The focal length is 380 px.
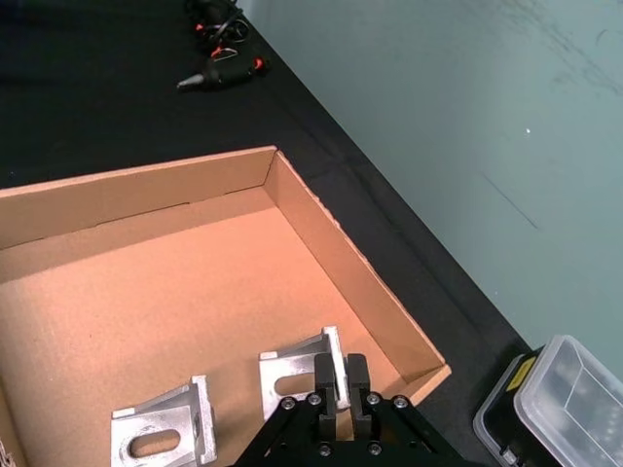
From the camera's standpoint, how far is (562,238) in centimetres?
52.2

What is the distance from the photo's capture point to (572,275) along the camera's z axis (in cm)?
52.2

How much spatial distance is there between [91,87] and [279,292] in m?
0.237

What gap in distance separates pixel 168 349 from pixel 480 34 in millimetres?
578

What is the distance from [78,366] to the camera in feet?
0.624

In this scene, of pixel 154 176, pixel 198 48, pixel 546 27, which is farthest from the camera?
pixel 546 27

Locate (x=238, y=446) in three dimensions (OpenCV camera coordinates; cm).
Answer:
(-3.7, 10.9, 19.6)

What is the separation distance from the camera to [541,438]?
0.216 m

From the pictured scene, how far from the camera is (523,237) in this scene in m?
0.563

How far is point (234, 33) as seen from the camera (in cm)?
38.7

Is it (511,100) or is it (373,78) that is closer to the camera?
(511,100)

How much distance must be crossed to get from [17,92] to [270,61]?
0.253 m

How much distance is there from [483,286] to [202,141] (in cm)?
51.5

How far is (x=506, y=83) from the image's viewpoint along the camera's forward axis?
530 mm

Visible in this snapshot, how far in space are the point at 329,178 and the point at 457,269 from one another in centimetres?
14.4

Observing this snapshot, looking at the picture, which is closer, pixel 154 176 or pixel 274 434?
pixel 274 434

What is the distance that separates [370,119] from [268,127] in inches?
16.31

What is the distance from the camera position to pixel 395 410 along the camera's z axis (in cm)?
13.0

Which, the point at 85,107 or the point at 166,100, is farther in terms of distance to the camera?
the point at 166,100

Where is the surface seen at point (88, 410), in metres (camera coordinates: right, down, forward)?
(-0.106, 0.084, 0.181)

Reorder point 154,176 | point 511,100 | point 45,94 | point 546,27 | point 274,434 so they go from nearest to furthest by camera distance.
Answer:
1. point 274,434
2. point 154,176
3. point 45,94
4. point 546,27
5. point 511,100

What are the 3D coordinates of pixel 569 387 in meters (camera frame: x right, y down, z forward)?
(0.164, 0.097, 0.240)

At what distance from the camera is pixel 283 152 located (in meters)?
0.362
